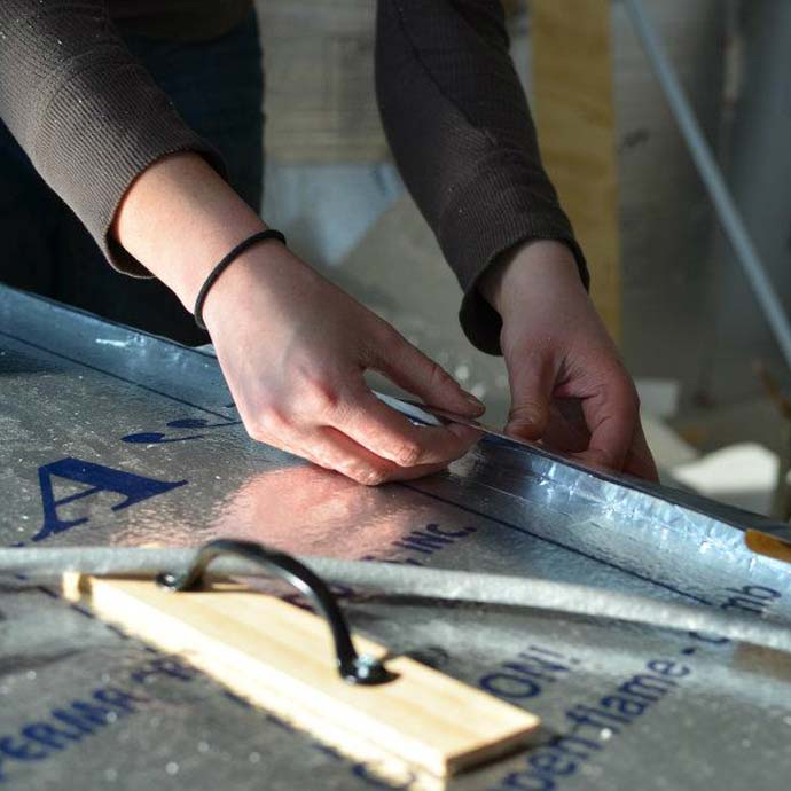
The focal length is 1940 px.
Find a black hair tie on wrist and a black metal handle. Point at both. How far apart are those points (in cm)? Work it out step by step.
Black hair tie on wrist: at (226, 264), depth ≈ 103.5 cm
Black metal handle: at (304, 585), depth ≈ 82.5 cm
Difference across the image ≈ 15.9 cm
Depth difference = 103.5 - 82.5 = 21.0 cm
Straight-line distance = √(difference across the image² + depth difference²) = √(15.9² + 21.0²) = 26.3 cm
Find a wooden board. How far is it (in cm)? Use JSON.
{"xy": [308, 674], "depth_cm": 80.7}
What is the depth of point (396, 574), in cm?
89.1
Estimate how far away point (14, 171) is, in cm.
144.2
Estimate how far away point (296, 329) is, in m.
1.009
